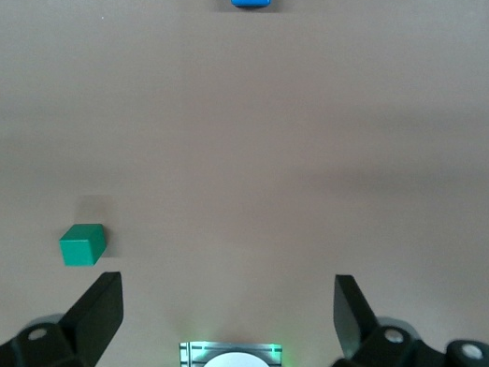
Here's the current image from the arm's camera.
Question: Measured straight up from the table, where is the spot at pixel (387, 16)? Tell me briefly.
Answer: Relative to the table, the height of the spot at pixel (387, 16) is 0.000 meters.

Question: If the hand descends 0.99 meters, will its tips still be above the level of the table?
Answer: no

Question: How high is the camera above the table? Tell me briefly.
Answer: The camera is 0.535 meters above the table.

